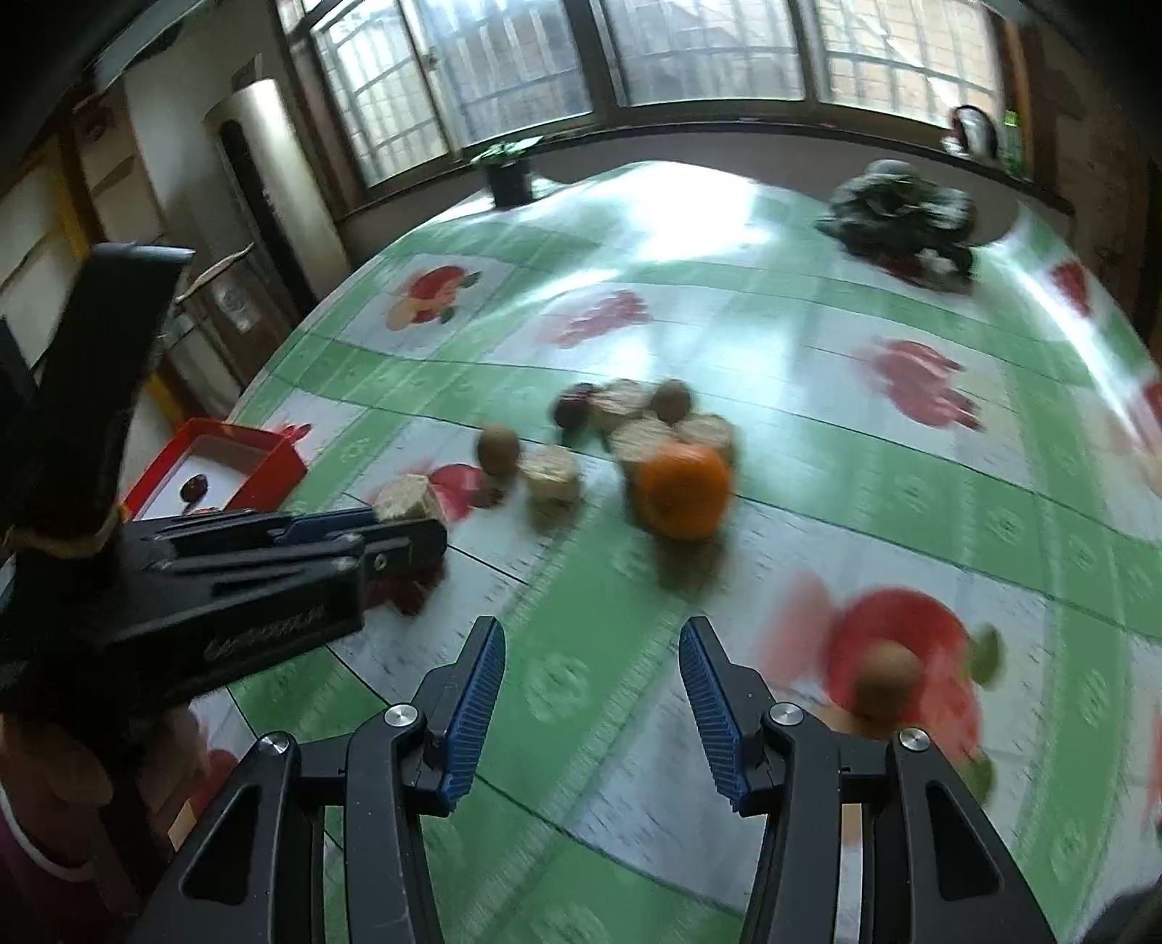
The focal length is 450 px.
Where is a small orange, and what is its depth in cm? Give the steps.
Pixel: (683, 486)
Edges: (683, 443), (683, 539)
Apparent size = 539 − 443 = 96 px
Physical size ≈ 3.4 cm
Distance = focal length × physical size ÷ apparent size = 450 × 3.4 ÷ 96 = 15.9 cm
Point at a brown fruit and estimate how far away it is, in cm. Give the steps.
Pixel: (498, 447)
Edges: (492, 475), (503, 426)
Apparent size = √((503 − 492)² + (475 − 426)²) = 50 px
Physical size ≈ 2.3 cm
Distance = focal length × physical size ÷ apparent size = 450 × 2.3 ÷ 50 = 20.7 cm
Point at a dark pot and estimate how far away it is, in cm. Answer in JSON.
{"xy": [510, 181], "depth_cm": 42.6}
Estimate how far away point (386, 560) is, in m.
0.143
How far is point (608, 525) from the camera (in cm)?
17.8
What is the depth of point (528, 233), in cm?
38.6
